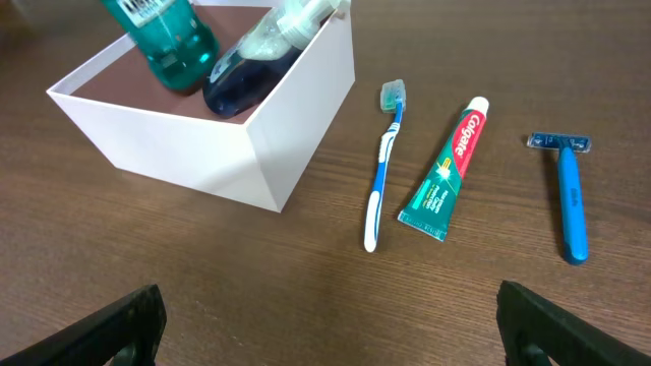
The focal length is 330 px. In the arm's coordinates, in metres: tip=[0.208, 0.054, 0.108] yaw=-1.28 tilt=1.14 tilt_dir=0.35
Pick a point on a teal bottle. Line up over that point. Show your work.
Teal bottle: at (175, 40)
Going straight down, the gripper lands: below the image
Error right in the image ~ -0.153 m
Error up in the image ~ 0.280 m
Image right, in the arm's axes = (cos(yaw), sin(yaw)) = (cos(-1.28), sin(-1.28)) = (0.287, -0.958)
Image up, in the arm's axes = (-sin(yaw), cos(yaw)) = (0.958, 0.287)
Move = error right * image right + error up * image up = -0.153 * (0.287, -0.958) + 0.280 * (0.958, 0.287) = (0.224, 0.227) m
Goal = tip + move = (0.208, 0.054) + (0.224, 0.227) = (0.432, 0.281) m
Distance to move = sqrt(0.224**2 + 0.227**2) = 0.319 m
Lined up before the move (within 0.02 m)? 0.319 >= 0.02, so no
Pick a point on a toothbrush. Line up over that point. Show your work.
Toothbrush: at (394, 93)
Going straight down, the gripper lands: below the image
Error right in the image ~ 0.055 m
Error up in the image ~ 0.244 m
Image right, in the arm's axes = (cos(yaw), sin(yaw)) = (cos(-1.28), sin(-1.28)) = (0.287, -0.958)
Image up, in the arm's axes = (-sin(yaw), cos(yaw)) = (0.958, 0.287)
Move = error right * image right + error up * image up = 0.055 * (0.287, -0.958) + 0.244 * (0.958, 0.287) = (0.250, 0.017) m
Goal = tip + move = (0.208, 0.054) + (0.250, 0.017) = (0.458, 0.071) m
Distance to move = sqrt(0.250**2 + 0.017**2) = 0.251 m
Lined up before the move (within 0.02 m)? 0.251 >= 0.02, so no
